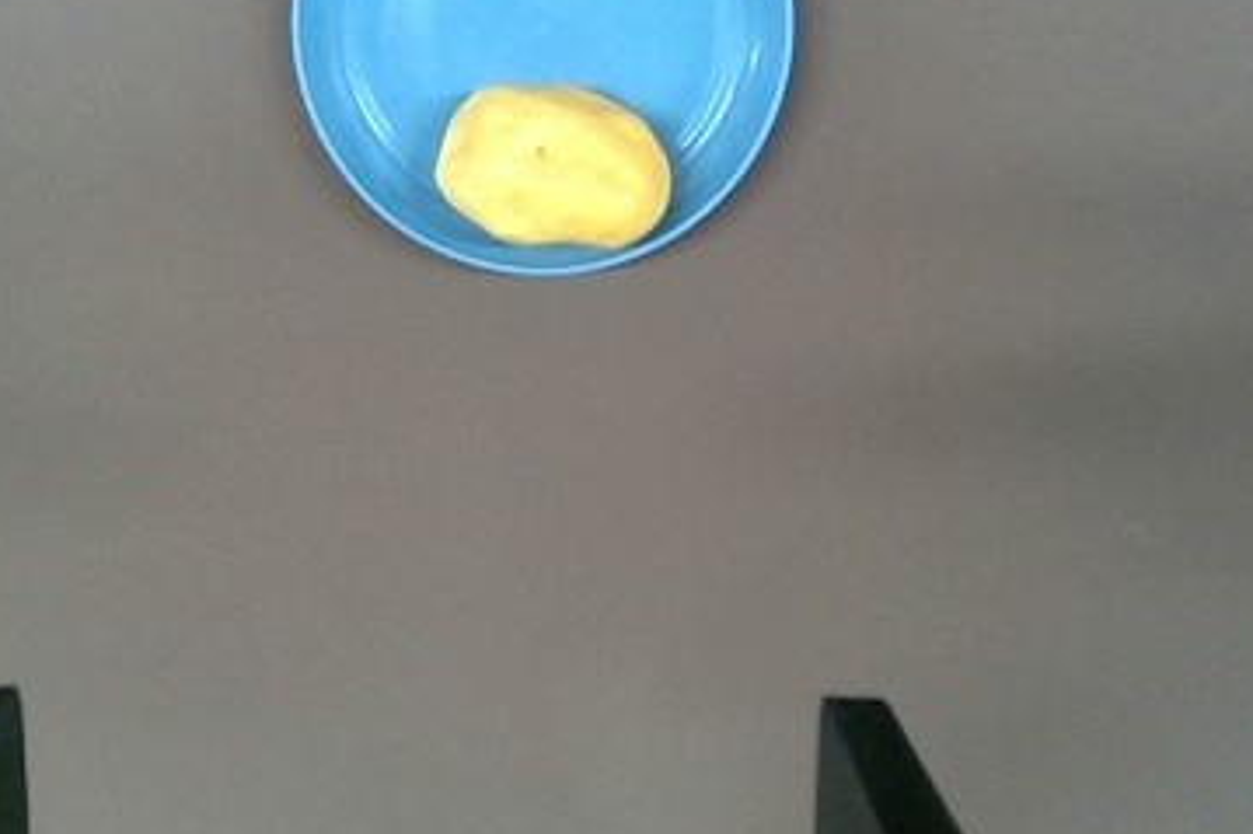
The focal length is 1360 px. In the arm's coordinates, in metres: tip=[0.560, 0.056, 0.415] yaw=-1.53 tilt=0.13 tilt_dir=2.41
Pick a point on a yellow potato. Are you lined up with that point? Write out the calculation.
Yellow potato: at (549, 162)
Where the gripper would land: (567, 193)
Error right in the image ≈ -0.007 m
Error up in the image ≈ 0.011 m
Image right, in the arm's axes = (cos(yaw), sin(yaw)) = (cos(-1.53), sin(-1.53)) = (0.041, -0.999)
Image up, in the arm's axes = (-sin(yaw), cos(yaw)) = (0.999, 0.041)
Move = error right × image right + error up × image up = -0.007 × (0.041, -0.999) + 0.011 × (0.999, 0.041) = (0.011, 0.007) m
Target = tip + move = (0.560, 0.056) + (0.011, 0.007) = (0.571, 0.063) m
Distance to move = √(0.011² + 0.007²) = 0.013 m
Lined up (within 0.02 m)? 0.013 < 0.02, so yes
